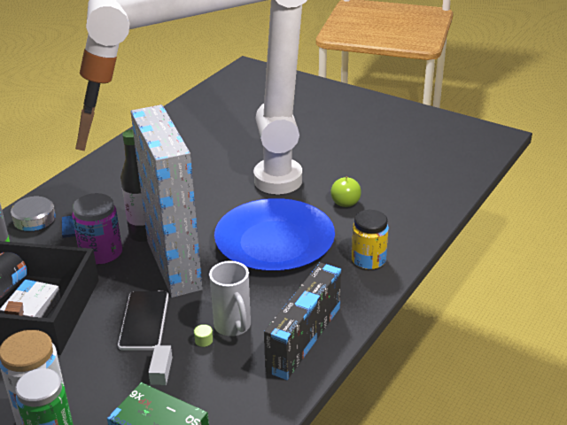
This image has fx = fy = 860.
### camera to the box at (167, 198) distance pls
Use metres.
1.45 metres

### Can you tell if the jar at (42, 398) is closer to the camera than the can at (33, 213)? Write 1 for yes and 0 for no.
1

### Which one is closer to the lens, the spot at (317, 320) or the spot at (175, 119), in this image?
the spot at (317, 320)

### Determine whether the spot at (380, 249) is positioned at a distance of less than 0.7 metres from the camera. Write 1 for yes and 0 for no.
0

